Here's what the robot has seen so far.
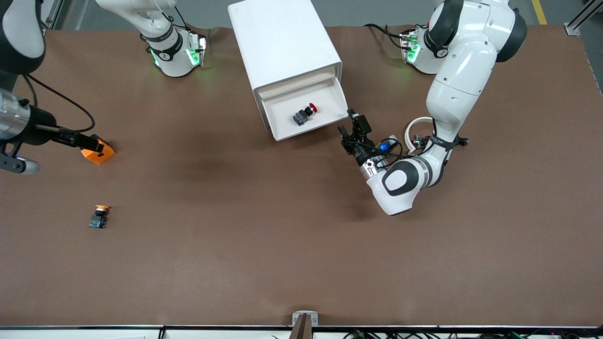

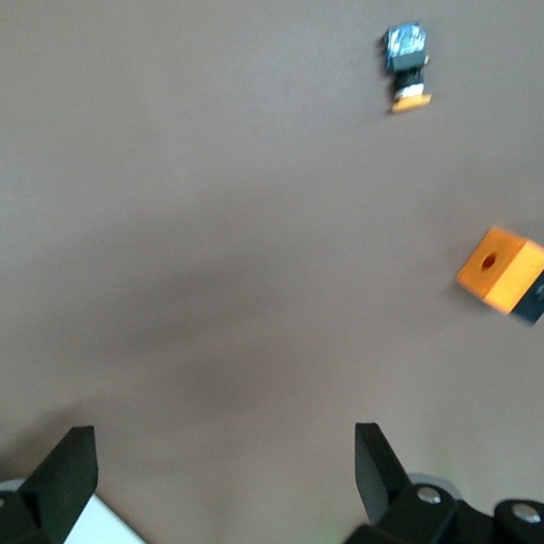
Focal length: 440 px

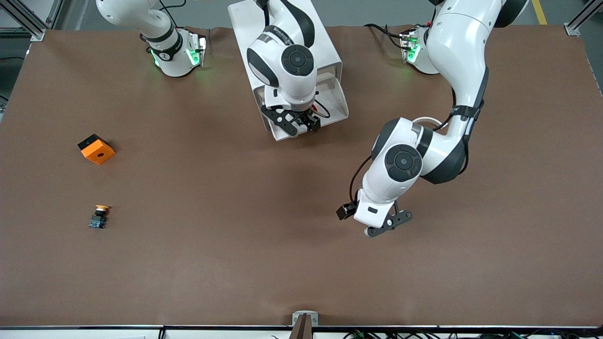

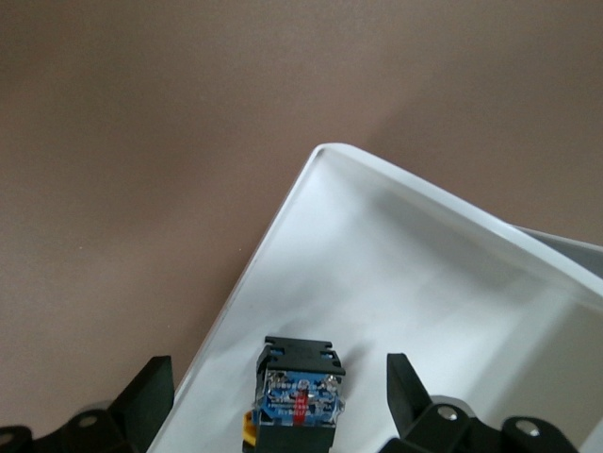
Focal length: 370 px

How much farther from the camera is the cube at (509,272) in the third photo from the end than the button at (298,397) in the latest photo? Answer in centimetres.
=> 31 centimetres.
